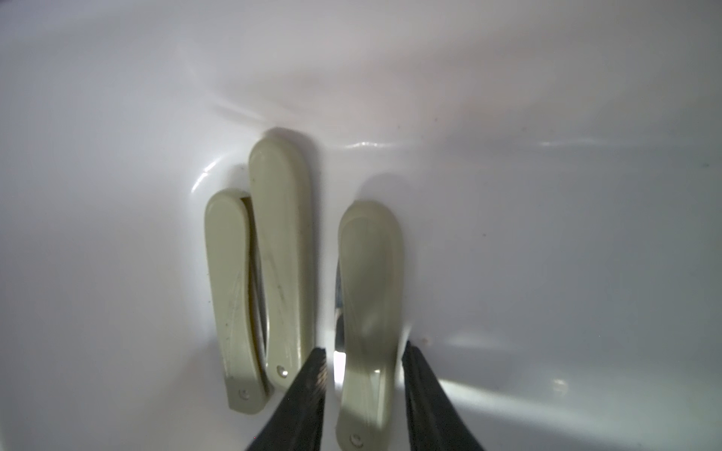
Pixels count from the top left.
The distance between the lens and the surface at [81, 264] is 14.8 cm.
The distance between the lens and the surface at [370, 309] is 9.0 cm.
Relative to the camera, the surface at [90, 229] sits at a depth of 13.7 cm.
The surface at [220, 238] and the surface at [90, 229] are 9.4 cm apart.
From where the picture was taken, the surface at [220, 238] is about 10.6 cm away.
